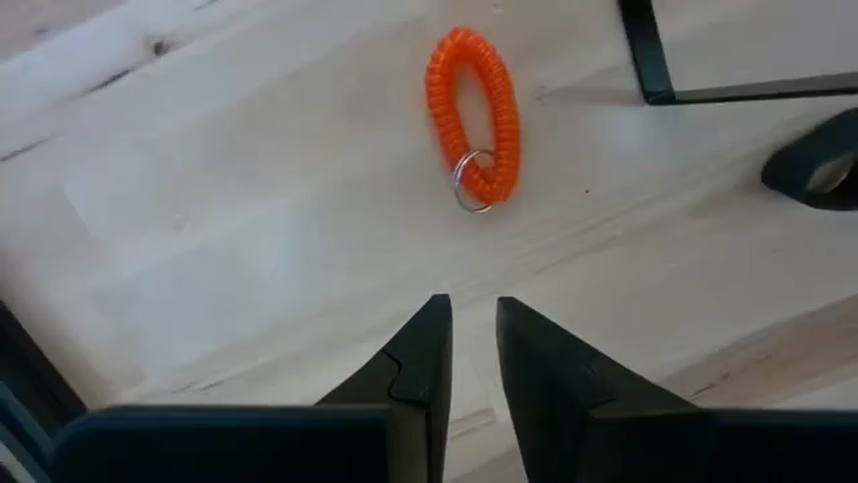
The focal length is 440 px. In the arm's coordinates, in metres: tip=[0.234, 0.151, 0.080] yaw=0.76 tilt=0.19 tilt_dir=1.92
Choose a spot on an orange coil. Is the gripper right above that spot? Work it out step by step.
Orange coil: pixel (463, 47)
Where the gripper would land: (442, 260)
Gap right in the picture ≈ 0.006 m
Gap up in the picture ≈ 0.080 m
Picture right, in the arm's axes = (cos(yaw), sin(yaw)) = (cos(0.76), sin(0.76)) = (0.725, 0.689)
Picture up, in the arm's axes = (-sin(yaw), cos(yaw)) = (-0.689, 0.725)
Move = gap right × picture right + gap up × picture up = 0.006 × (0.725, 0.689) + 0.080 × (-0.689, 0.725) = (-0.051, 0.062) m
Target = tip + move = (0.234, 0.151) + (-0.051, 0.062) = (0.183, 0.213) m
Distance to move = √((-0.051)² + 0.062²) = 0.080 m
Lined up (within 0.02 m)? 0.080 ≥ 0.02, so no
